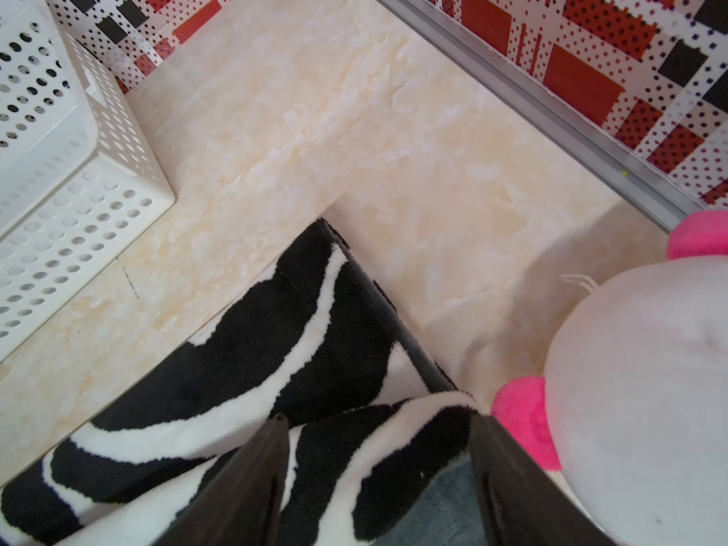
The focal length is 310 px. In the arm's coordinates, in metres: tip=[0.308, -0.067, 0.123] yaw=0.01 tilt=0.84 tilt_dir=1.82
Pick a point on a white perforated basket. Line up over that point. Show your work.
White perforated basket: at (88, 177)
Where the gripper would land: (405, 424)
Gap right in the picture ≈ -0.240 m
Gap up in the picture ≈ 0.158 m
Picture right, in the arm's axes = (cos(yaw), sin(yaw)) = (cos(0.01), sin(0.01)) = (1.000, 0.010)
Picture up, in the arm's axes = (-sin(yaw), cos(yaw)) = (-0.010, 1.000)
Move = gap right × picture right + gap up × picture up = -0.240 × (1.000, 0.010) + 0.158 × (-0.010, 1.000) = (-0.242, 0.156) m
New position = tip + move = (0.308, -0.067) + (-0.242, 0.156) = (0.066, 0.089) m
Distance to move = √((-0.242)² + 0.156²) = 0.288 m
Already lined up (within 0.02 m)? 0.288 ≥ 0.02, so no
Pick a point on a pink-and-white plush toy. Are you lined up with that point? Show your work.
Pink-and-white plush toy: at (665, 410)
Where the gripper would land: (405, 424)
Gap right in the picture ≈ 0.099 m
Gap up in the picture ≈ 0.009 m
Picture right, in the arm's axes = (cos(yaw), sin(yaw)) = (cos(0.01), sin(0.01)) = (1.000, 0.010)
Picture up, in the arm's axes = (-sin(yaw), cos(yaw)) = (-0.010, 1.000)
Move = gap right × picture right + gap up × picture up = 0.099 × (1.000, 0.010) + 0.009 × (-0.010, 1.000) = (0.099, 0.010) m
New position = tip + move = (0.308, -0.067) + (0.099, 0.010) = (0.407, -0.057) m
Distance to move = √(0.099² + 0.010²) = 0.100 m
Lined up (within 0.02 m)? 0.100 ≥ 0.02, so no
